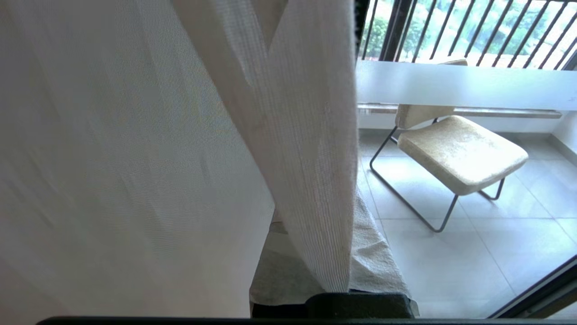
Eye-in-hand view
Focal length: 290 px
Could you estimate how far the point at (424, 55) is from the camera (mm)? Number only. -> 1984
